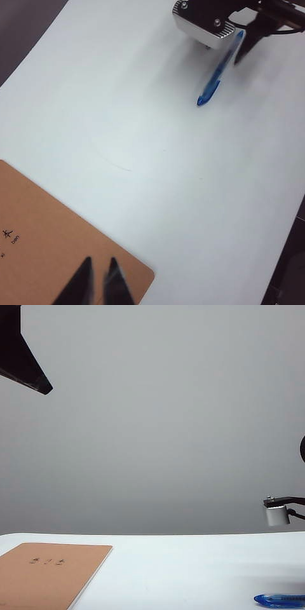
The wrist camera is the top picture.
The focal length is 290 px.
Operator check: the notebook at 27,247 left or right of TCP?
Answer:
Left.
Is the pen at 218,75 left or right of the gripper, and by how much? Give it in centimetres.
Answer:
My estimate is 13.5cm right.
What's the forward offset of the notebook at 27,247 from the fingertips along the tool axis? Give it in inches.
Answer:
About 7.1in.
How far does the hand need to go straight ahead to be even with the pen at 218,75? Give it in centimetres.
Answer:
Approx. 35.4cm.
